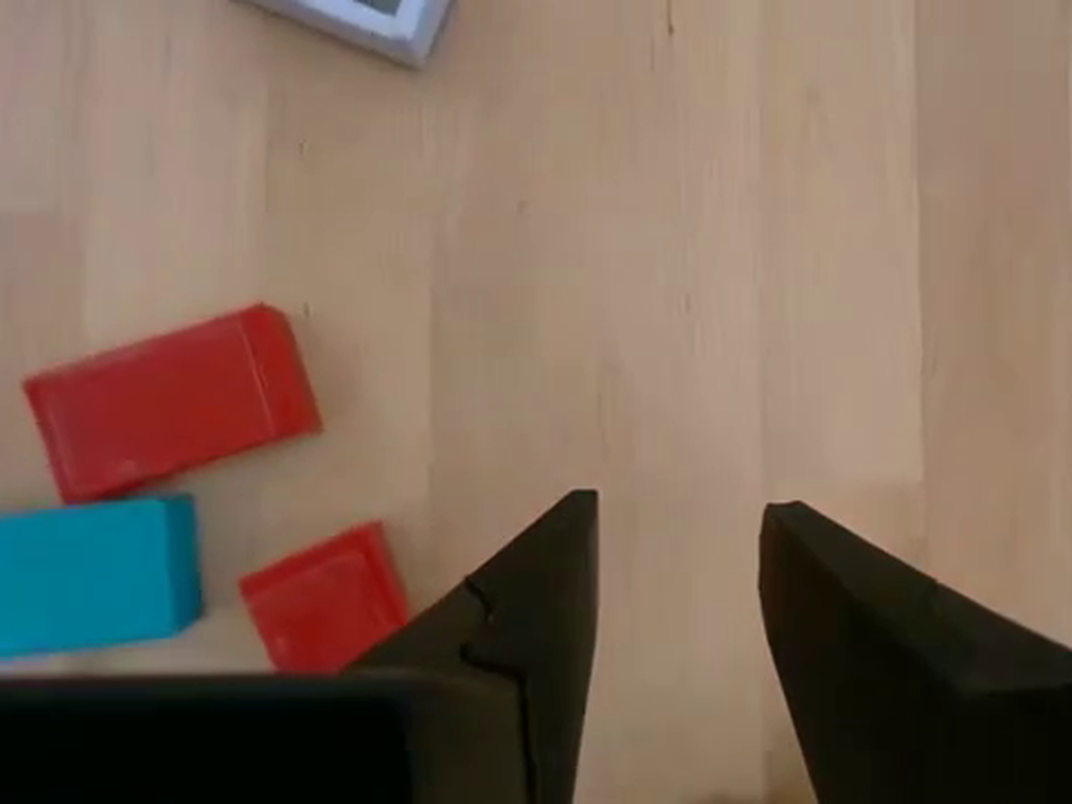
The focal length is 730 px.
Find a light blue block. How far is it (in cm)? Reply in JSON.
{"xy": [68, 579], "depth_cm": 17.2}
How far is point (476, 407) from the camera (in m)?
0.198
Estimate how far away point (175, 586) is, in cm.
17.6
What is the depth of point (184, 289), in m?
0.195
